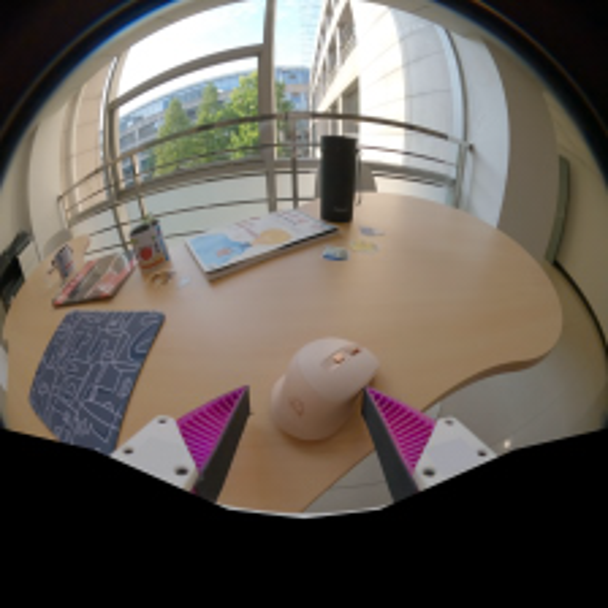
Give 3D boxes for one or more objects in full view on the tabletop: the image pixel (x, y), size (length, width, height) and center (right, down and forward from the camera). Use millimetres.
beige computer mouse: [321, 384]; [88, 59, 52]; [16, 72, 189] mm

